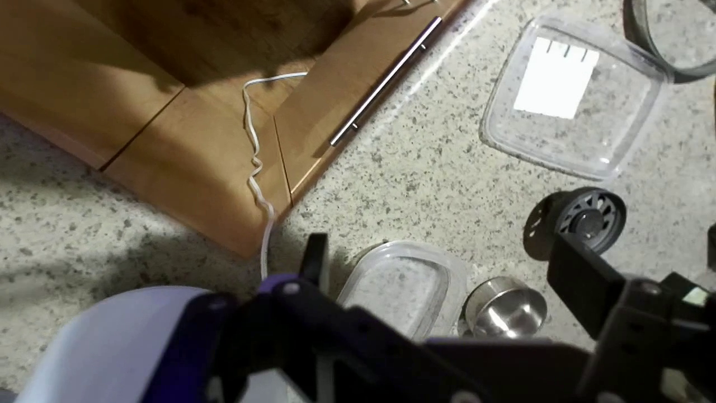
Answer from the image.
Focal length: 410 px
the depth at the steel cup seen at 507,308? About 56.4 centimeters
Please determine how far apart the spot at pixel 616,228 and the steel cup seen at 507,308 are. About 18.9 centimeters
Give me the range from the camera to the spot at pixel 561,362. About 9.0 centimeters
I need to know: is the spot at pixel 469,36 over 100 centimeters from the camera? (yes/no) No
